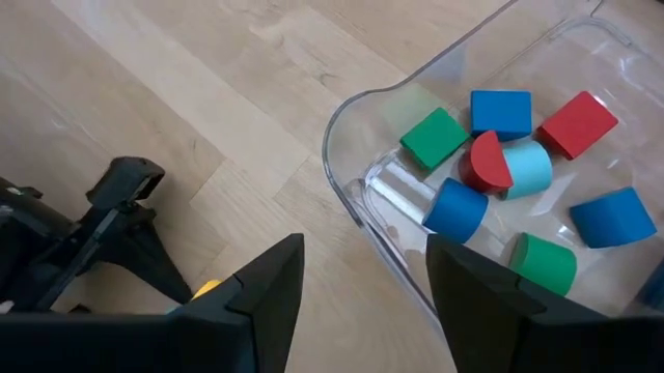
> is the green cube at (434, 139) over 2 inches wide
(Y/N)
N
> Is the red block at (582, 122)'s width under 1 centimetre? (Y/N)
N
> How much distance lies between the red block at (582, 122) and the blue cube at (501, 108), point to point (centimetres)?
5.1 centimetres
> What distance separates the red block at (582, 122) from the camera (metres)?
0.218 metres
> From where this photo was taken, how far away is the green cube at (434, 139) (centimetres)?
22.7 centimetres
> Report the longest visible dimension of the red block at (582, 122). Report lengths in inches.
1.7 inches
